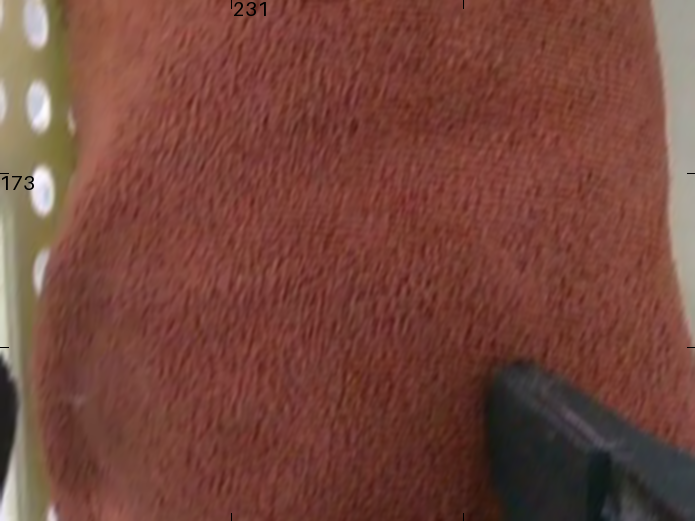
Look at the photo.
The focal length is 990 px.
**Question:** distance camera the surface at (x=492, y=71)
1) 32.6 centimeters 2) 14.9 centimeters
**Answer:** 2) 14.9 centimeters

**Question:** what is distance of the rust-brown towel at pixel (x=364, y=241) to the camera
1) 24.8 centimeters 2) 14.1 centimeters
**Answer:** 2) 14.1 centimeters

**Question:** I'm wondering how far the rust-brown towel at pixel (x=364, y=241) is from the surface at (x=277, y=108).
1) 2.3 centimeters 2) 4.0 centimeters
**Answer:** 1) 2.3 centimeters

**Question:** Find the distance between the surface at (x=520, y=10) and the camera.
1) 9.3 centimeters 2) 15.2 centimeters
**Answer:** 2) 15.2 centimeters

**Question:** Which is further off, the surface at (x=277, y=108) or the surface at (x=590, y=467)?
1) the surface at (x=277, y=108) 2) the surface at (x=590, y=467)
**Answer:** 1) the surface at (x=277, y=108)

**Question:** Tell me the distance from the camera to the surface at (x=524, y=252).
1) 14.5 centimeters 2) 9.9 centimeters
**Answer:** 1) 14.5 centimeters

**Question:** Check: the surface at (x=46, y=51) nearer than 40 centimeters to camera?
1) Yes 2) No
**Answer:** 1) Yes

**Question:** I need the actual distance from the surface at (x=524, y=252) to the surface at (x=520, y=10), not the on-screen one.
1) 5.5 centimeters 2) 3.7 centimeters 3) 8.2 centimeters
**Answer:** 2) 3.7 centimeters

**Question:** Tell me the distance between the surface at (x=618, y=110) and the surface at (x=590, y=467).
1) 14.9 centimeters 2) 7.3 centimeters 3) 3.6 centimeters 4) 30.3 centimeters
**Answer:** 2) 7.3 centimeters

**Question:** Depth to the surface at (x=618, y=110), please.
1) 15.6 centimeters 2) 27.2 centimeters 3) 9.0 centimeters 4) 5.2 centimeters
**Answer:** 1) 15.6 centimeters

